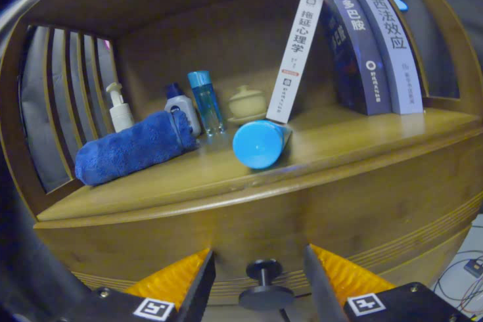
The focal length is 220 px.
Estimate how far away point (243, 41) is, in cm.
40.1
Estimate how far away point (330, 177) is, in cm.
13.2
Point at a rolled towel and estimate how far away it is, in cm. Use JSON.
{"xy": [133, 146], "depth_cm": 23.1}
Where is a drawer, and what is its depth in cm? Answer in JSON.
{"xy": [294, 212], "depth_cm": 13.6}
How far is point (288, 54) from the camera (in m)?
0.27
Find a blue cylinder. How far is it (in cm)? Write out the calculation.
Location: (259, 144)
Endpoints: (235, 134), (281, 153)
Size in the image = √((281 - 235)² + (153 - 134)²) = 50 px
Real size ≈ 3.4 cm
Depth = focal length · real size / size in the image = 220 · 3.4 / 50 = 15.0 cm
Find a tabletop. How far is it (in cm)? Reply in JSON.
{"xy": [359, 137], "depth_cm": 16.3}
